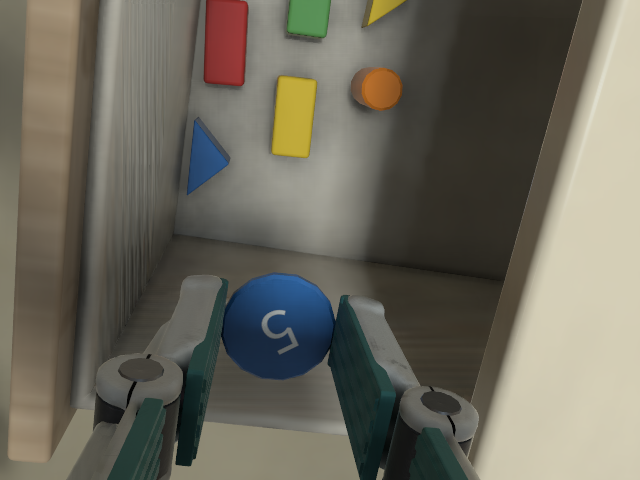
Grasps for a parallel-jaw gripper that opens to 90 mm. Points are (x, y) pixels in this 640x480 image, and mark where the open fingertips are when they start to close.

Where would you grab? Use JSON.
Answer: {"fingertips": [[366, 121], [383, 53]]}

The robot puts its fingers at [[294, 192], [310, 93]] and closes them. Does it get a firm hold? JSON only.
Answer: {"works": false, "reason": "finger_hits_object"}

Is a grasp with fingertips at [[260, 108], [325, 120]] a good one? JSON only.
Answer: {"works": true}

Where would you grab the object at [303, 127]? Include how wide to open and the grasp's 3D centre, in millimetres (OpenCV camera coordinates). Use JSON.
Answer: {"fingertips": [[259, 111], [325, 119]], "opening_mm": 53, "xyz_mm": [-22, -99, 475]}

